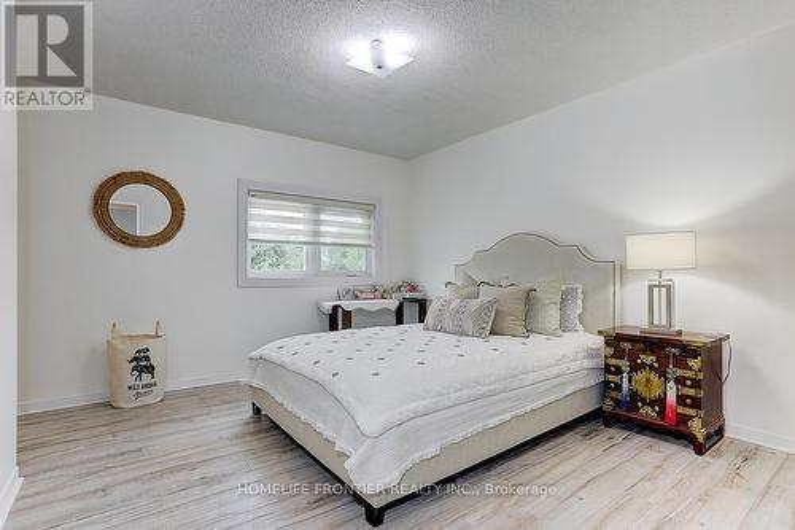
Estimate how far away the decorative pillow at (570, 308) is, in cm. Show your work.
Opposite edges: (571, 284), (571, 332)
Actual size ≈ 38.6 cm
Apparent size = 332 − 284 = 48 px
Focal length ≈ 410 px
Distance = focal length × actual size ÷ apparent size = 410 × 38.6 ÷ 48 = 329.7 cm
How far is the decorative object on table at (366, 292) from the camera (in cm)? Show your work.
Opposite edges: (353, 292), (383, 291)
Actual size ≈ 34.8 cm
Apparent size = √((383 − 353)² + (292 − 291)²) = 30 px
Distance = focal length × actual size ÷ apparent size = 410 × 34.8 ÷ 30 = 475.6 cm
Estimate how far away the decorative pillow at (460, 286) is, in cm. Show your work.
Opposite edges: (445, 285), (478, 285)
Actual size ≈ 29.4 cm
Apparent size = 478 − 445 = 33 px
Distance = focal length × actual size ÷ apparent size = 410 × 29.4 ÷ 33 = 365.3 cm
